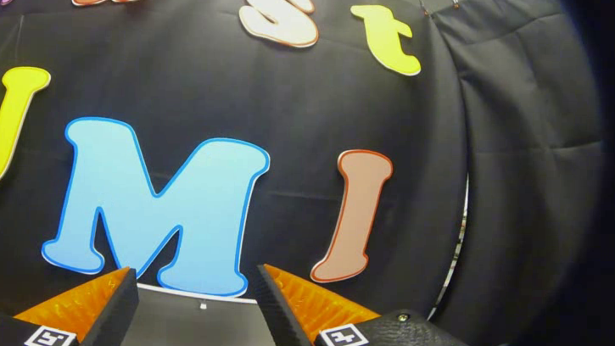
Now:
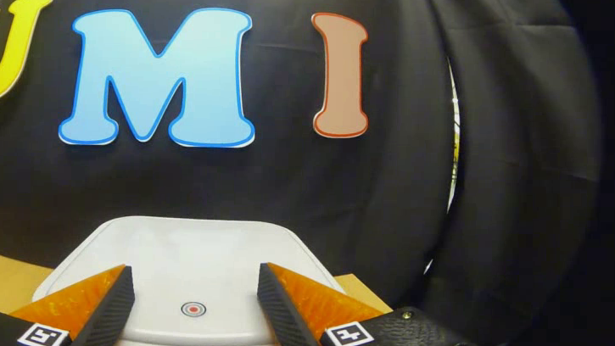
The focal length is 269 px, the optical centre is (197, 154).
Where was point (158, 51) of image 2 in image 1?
[157, 188]
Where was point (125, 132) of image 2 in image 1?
[112, 267]
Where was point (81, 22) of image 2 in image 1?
[76, 128]
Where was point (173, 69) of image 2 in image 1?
[171, 213]
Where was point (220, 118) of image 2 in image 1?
[214, 270]
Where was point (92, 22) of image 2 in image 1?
[88, 131]
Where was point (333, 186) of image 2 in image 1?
hidden
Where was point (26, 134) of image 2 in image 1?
[9, 234]
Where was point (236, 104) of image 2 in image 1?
[233, 260]
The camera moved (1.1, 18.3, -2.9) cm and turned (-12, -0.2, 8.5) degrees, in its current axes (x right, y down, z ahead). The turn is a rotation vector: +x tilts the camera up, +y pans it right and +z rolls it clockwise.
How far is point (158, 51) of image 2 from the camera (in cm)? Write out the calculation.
Match in image 1: (157, 188)
Lens distortion: too large to triangulate
Estimated depth ≈ 44.2 cm
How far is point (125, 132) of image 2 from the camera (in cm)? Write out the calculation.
Match in image 1: (112, 267)
Lens distortion: too large to triangulate
Estimated depth ≈ 45.0 cm
